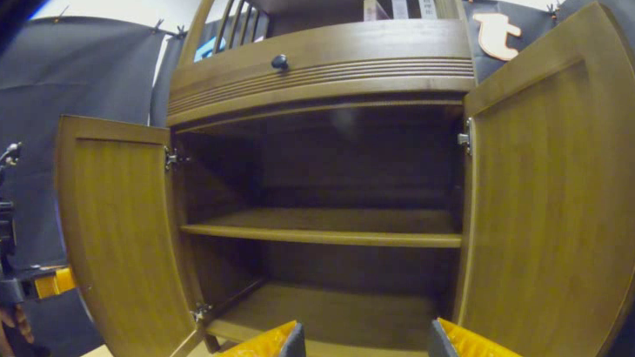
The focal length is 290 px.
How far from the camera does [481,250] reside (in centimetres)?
26.7

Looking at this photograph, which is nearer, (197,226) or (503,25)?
(197,226)

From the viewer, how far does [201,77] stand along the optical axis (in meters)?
0.454

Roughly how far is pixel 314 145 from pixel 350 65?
1.214 ft

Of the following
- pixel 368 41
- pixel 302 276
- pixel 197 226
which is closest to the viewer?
pixel 368 41

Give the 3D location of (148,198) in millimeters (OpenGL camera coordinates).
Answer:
(-307, -26, -433)

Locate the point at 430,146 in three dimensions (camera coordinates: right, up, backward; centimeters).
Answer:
(26.7, 9.3, -62.6)

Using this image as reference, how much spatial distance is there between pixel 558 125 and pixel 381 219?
41.4 centimetres

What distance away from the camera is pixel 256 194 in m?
0.767

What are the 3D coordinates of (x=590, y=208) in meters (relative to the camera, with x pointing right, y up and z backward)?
(0.142, -0.011, -0.093)

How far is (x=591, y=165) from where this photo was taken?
92 millimetres

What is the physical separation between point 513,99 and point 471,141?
12.0 centimetres

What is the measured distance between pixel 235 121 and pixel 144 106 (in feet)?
3.054

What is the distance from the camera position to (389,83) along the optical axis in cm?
34.1

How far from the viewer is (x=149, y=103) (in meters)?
1.070

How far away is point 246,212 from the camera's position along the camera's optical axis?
2.173ft

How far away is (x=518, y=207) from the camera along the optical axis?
18.4cm

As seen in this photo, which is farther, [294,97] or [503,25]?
[503,25]

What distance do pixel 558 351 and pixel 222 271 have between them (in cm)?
67.4

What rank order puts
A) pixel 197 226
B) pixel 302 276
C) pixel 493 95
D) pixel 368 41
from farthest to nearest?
pixel 302 276 → pixel 197 226 → pixel 368 41 → pixel 493 95

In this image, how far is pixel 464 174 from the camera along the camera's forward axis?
34.3 cm

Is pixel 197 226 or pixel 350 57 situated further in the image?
pixel 197 226

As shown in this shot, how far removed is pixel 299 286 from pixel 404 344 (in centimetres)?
39.4
